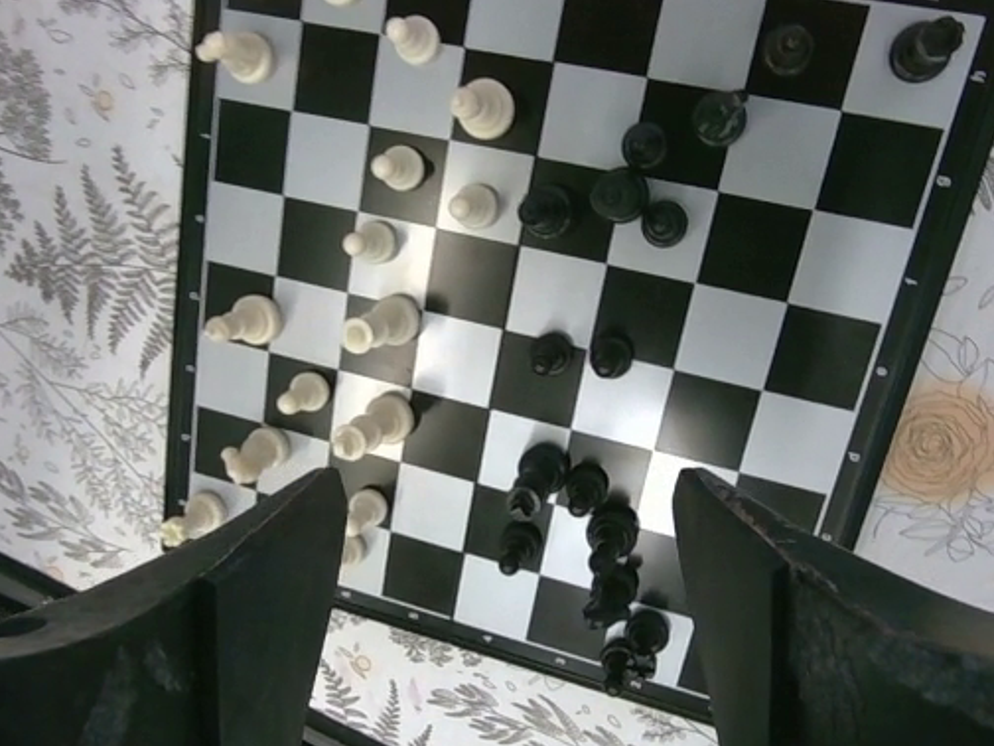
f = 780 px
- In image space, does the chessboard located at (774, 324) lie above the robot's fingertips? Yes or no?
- Yes.
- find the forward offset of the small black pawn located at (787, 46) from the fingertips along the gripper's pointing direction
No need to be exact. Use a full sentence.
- The remaining forward travel before the fingers are even with the small black pawn located at (787, 46) is 16 cm.
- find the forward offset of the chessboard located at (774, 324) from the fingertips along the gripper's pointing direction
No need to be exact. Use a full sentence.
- The remaining forward travel before the fingers are even with the chessboard located at (774, 324) is 11 cm.
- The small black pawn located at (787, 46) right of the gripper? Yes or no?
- Yes.
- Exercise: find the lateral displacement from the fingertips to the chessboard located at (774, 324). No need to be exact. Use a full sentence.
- The off-center distance of the chessboard located at (774, 324) from the gripper centerline is 9 cm right.
